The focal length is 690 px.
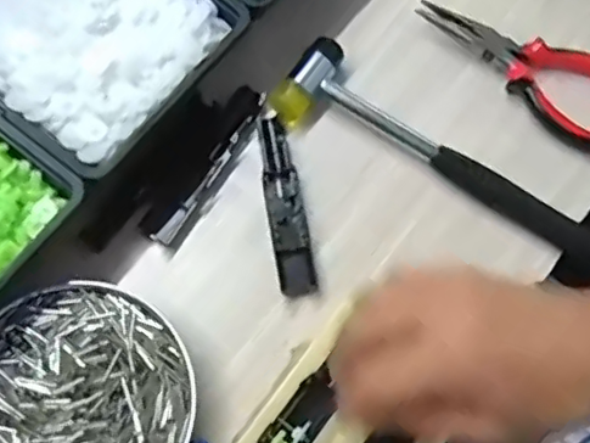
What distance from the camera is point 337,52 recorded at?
461mm

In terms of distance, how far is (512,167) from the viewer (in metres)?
0.482

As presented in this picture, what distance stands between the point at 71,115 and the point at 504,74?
278 mm

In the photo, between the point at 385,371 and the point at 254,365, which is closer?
the point at 385,371

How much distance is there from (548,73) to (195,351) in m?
0.291

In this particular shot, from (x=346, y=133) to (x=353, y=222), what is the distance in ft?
0.200

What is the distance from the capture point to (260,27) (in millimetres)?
513

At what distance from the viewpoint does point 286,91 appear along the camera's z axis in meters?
0.452

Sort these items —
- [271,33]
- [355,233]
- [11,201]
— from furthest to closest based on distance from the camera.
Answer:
[271,33] → [355,233] → [11,201]

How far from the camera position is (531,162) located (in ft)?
1.559

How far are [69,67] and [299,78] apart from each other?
141mm

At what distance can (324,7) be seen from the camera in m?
0.520

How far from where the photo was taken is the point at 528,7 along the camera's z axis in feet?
1.638

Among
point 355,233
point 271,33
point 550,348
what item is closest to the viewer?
point 550,348

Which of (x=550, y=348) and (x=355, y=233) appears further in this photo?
(x=355, y=233)

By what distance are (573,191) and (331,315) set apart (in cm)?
18.8

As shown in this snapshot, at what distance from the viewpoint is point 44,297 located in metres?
0.394

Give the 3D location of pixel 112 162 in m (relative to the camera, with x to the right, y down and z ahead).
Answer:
(-0.104, -0.033, 0.399)

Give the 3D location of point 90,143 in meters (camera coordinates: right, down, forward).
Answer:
(-0.115, -0.044, 0.396)

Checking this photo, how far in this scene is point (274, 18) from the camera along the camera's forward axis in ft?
1.690

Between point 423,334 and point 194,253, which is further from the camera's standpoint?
point 194,253

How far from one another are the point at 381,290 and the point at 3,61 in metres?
0.252

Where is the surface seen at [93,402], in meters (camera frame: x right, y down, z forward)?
(-0.110, 0.098, 0.373)
